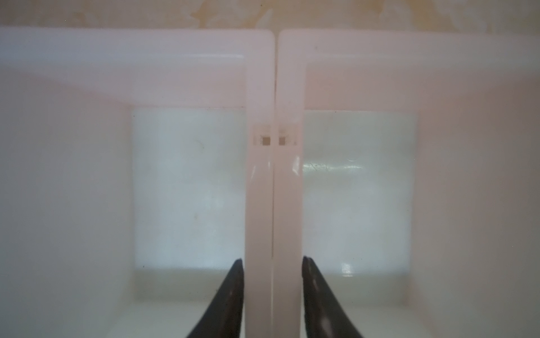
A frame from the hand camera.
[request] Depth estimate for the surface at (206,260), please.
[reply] ~0.147 m
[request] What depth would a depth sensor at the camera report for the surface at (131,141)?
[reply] ~0.144 m
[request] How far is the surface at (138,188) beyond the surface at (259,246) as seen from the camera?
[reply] ~0.074 m
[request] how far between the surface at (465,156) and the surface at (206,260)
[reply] ~0.181 m
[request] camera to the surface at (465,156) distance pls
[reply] ~0.108 m
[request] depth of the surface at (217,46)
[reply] ~0.068 m
